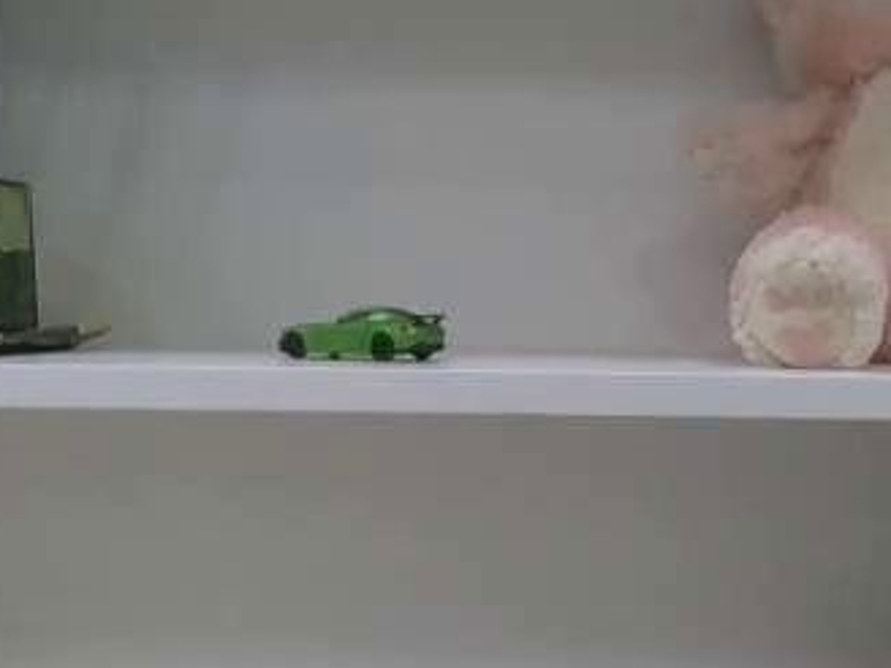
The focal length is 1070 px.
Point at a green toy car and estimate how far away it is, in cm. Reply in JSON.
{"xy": [365, 332], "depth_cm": 48.9}
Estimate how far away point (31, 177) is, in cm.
65.5
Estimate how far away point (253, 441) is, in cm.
68.1
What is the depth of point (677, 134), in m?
0.646
